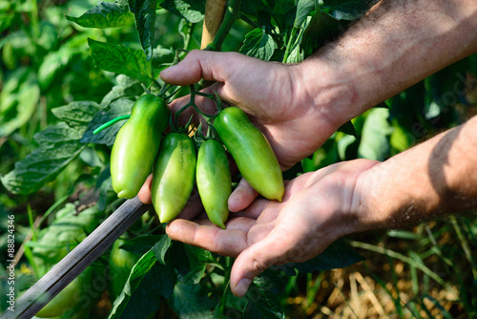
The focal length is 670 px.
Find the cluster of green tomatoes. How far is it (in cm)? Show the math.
Location: (191, 162)
Endpoints: (113, 153), (280, 170)
Size in pixels = sqrt((280 - 113)**2 + (170 - 153)**2) = 168 px
Actual size ~ 15.2 cm
Depth = focal length * actual size / size in pixels = 670 * 15.2 / 168 = 60.6 cm
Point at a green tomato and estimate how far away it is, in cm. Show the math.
Location: (137, 145)
Endpoints: (119, 196), (155, 95)
Size in pixels = sqrt((155 - 119)**2 + (196 - 95)**2) = 107 px
Actual size ~ 9.4 cm
Depth = focal length * actual size / size in pixels = 670 * 9.4 / 107 = 58.9 cm
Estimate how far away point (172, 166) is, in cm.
60.1
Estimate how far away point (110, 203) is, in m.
0.745
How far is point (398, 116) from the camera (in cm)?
84.4
